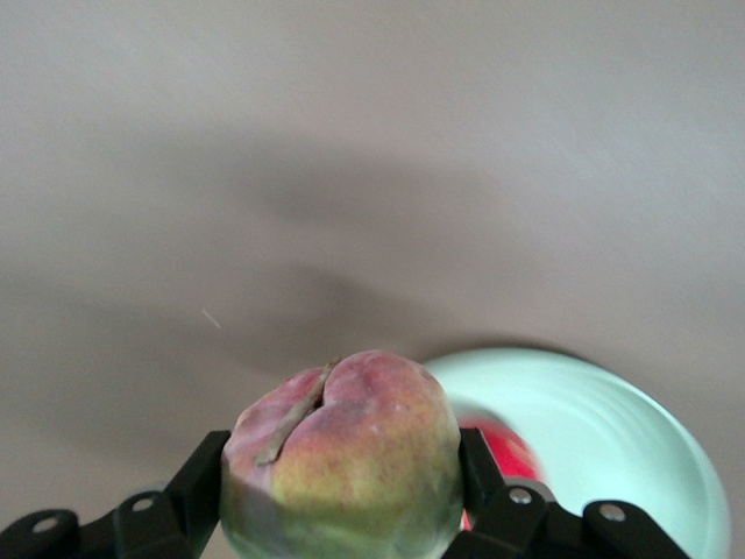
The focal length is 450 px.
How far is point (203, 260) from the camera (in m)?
0.303
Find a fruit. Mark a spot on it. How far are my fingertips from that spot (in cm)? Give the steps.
Where the fingertips would meet: pixel (345, 445), depth ~ 16.4 cm
Fruit: pixel (342, 466), depth ~ 12.3 cm
Forward = object depth - fingertip depth = 12.3 - 16.4 = -4.1 cm
Right of the fingertips ~ 0.2 cm
Down from the fingertips ~ -0.9 cm
Straight-line distance = sqrt(forward**2 + right**2 + down**2) = sqrt((-4.1)**2 + 0.2**2 + (-0.9)**2) = 4.2 cm
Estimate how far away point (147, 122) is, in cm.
28.9
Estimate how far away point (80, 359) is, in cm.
34.3
